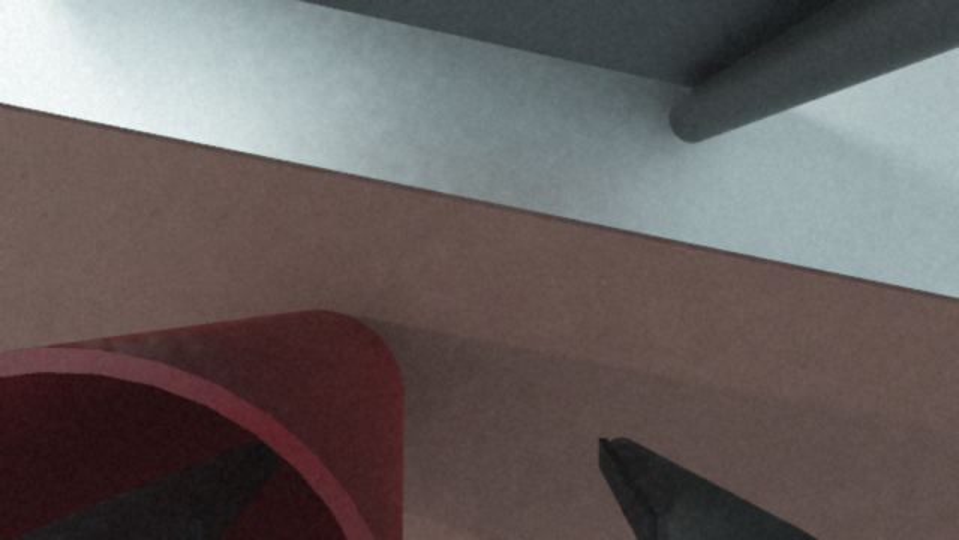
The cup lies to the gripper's left.
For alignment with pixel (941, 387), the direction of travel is right.
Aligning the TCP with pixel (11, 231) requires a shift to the left.
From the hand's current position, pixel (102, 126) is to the left.
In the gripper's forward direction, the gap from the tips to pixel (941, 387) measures 4.2 centimeters.
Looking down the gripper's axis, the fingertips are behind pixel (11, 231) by 3.4 centimeters.
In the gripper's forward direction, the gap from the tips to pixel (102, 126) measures 3.4 centimeters.
